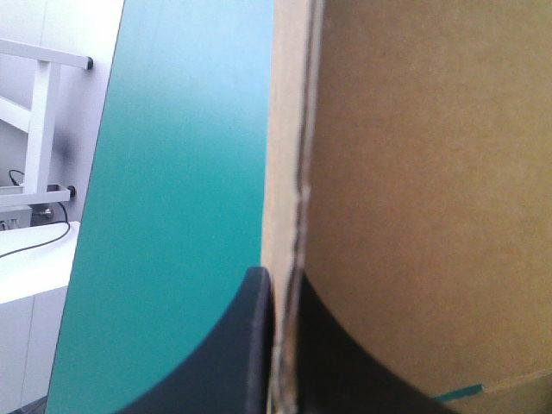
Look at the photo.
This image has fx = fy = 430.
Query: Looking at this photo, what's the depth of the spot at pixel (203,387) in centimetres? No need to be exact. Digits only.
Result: 6
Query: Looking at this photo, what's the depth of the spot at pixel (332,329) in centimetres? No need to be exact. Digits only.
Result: 8
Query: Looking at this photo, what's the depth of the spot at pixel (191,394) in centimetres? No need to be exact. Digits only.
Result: 6
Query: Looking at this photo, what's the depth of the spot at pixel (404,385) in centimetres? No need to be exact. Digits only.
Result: 6
